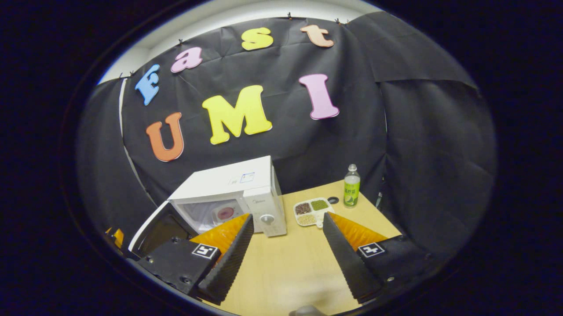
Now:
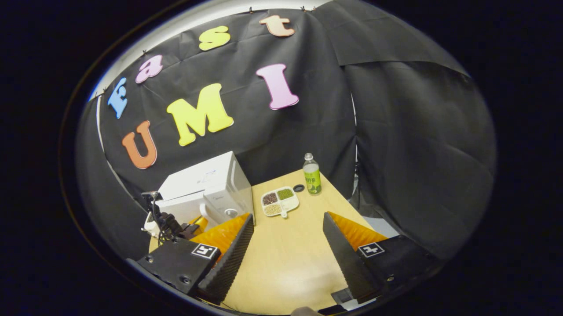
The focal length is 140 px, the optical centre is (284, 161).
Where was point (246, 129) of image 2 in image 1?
[284, 136]
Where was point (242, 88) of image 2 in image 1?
[283, 94]
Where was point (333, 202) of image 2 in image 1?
[369, 215]
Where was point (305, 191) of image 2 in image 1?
[340, 203]
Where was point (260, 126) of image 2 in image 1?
[299, 134]
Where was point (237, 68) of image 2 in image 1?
[280, 73]
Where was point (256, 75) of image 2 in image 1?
[298, 83]
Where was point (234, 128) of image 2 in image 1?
[271, 133]
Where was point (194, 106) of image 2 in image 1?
[232, 105]
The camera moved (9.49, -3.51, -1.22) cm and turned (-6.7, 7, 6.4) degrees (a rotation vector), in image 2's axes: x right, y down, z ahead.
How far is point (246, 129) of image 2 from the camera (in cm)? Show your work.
In image 1: (284, 136)
Lens distortion: too large to triangulate
Depth ~ 70.3 cm
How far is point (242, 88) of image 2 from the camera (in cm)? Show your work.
In image 1: (283, 94)
Lens distortion: too large to triangulate
Depth ~ 60.3 cm
